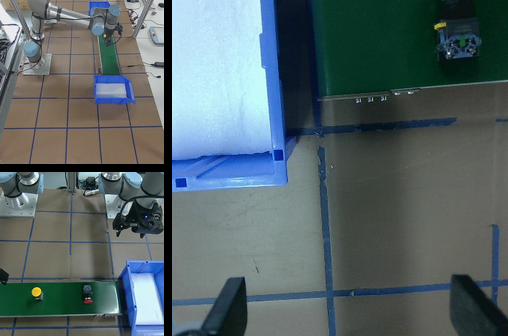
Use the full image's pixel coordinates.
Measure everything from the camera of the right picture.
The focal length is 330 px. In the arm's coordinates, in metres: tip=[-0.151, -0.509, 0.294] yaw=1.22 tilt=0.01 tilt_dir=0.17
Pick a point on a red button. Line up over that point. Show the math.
Red button: at (456, 33)
Where the gripper would land: (329, 179)
Error right in the image: about 0.129 m
Error up in the image: about 0.164 m
Image right, in the arm's axes = (cos(yaw), sin(yaw)) = (cos(1.22), sin(1.22)) = (0.344, 0.939)
Image up, in the arm's axes = (-sin(yaw), cos(yaw)) = (-0.939, 0.344)
Move = error right * image right + error up * image up = 0.129 * (0.344, 0.939) + 0.164 * (-0.939, 0.344) = (-0.110, 0.178) m
Target = tip + move = (-0.151, -0.509) + (-0.110, 0.178) = (-0.261, -0.331) m
Length of the move = sqrt((-0.110)^2 + 0.178^2) = 0.209 m
Lined up to begin with (within 0.02 m)? 0.209 >= 0.02, so no
